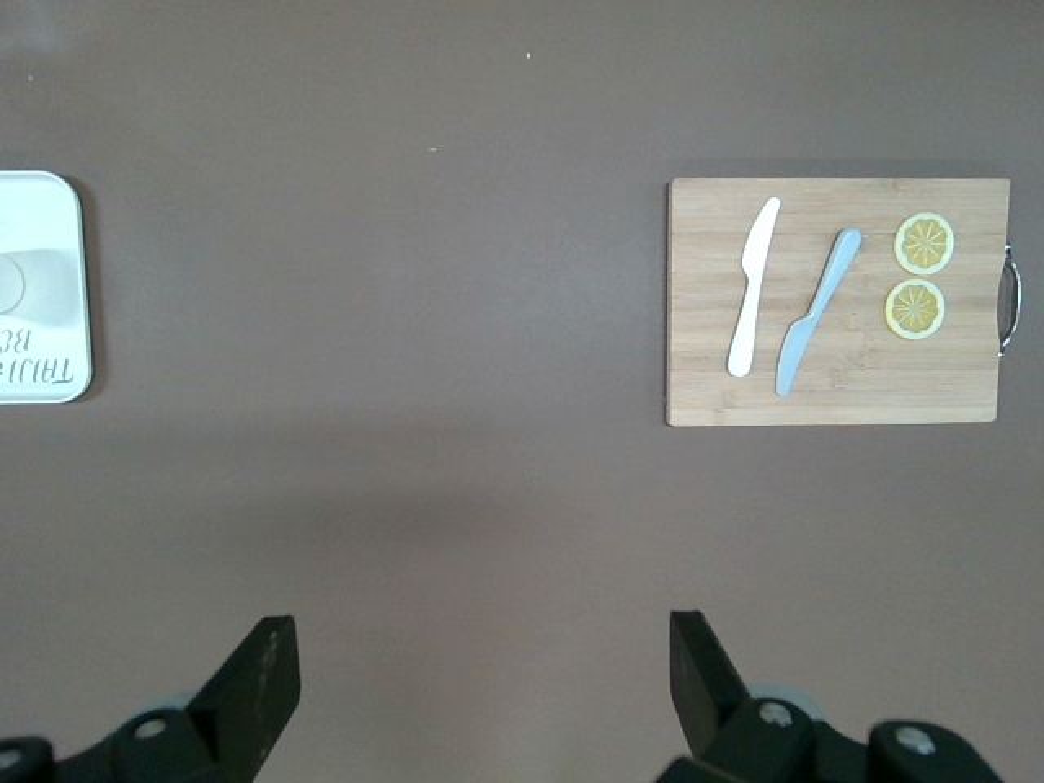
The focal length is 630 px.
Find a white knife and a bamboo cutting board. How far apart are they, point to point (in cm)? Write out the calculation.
White knife: pixel (756, 252), depth ≈ 60.4 cm
Bamboo cutting board: pixel (860, 374), depth ≈ 61.7 cm
Difference across the image ≈ 15.9 cm
Depth difference = 61.7 − 60.4 = 1.3 cm
Total distance = √(difference across the image² + depth difference²) = √(15.9² + 1.3²) = 16.0 cm
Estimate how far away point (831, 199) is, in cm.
60.2
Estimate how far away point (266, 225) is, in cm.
60.7
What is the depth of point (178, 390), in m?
0.619
